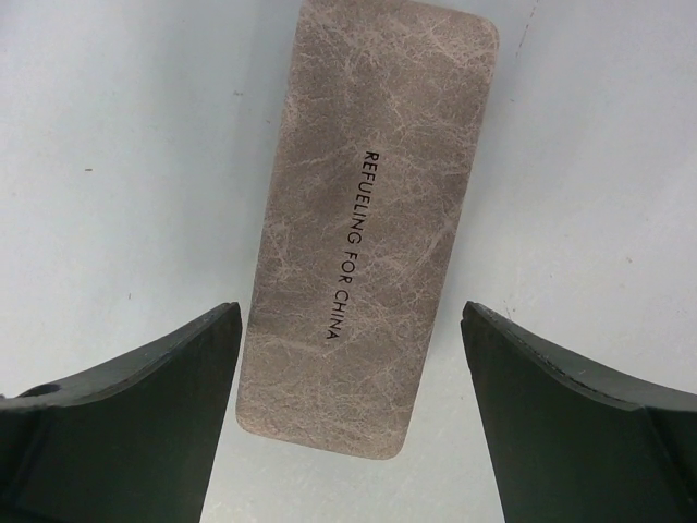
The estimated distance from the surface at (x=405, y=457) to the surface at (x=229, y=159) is 0.16 meters.
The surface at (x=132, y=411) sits 0.08 meters from the camera.
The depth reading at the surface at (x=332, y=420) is 0.16 meters.
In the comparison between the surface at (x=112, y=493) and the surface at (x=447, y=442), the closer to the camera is the surface at (x=112, y=493).
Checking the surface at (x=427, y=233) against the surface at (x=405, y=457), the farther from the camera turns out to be the surface at (x=405, y=457).
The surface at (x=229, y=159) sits 0.18 meters from the camera.
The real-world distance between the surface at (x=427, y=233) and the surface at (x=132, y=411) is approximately 0.11 meters.
